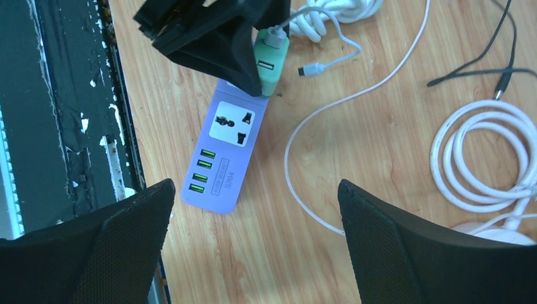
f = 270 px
moving the gripper 0.21 m forward: do the fingertips end up past the green USB plug?
a) Yes b) No
a
I need the image direction: is the socket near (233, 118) up or down from the green USB plug in this shot?
a) down b) up
a
is the socket on the left or right of the robot's hand in this shot?
a) right b) left
b
